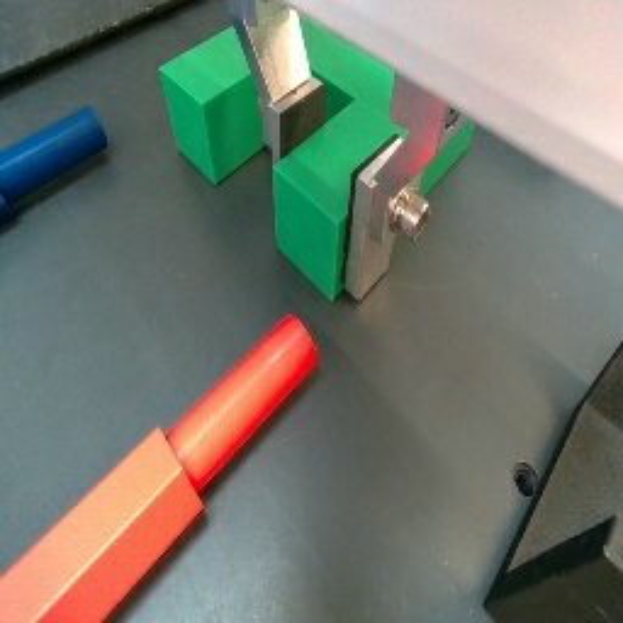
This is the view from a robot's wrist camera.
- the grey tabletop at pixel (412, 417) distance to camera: 12.1cm
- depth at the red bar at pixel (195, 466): 9.8cm
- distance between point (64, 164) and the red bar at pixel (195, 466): 12.8cm
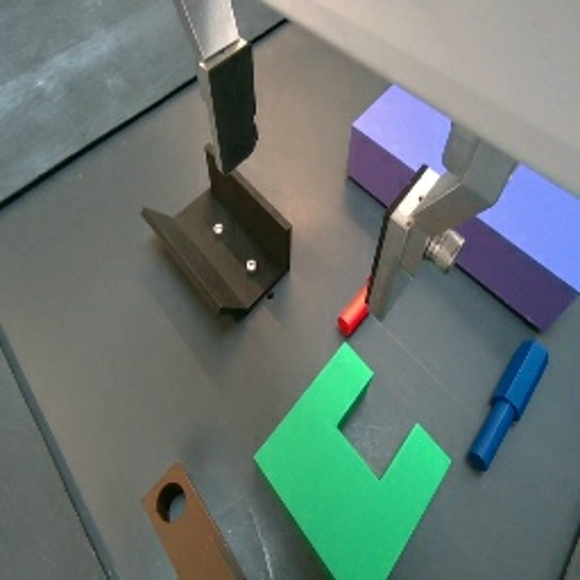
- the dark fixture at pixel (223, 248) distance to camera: 35.8cm
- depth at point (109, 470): 27.3cm
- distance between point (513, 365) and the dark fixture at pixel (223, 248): 27.4cm
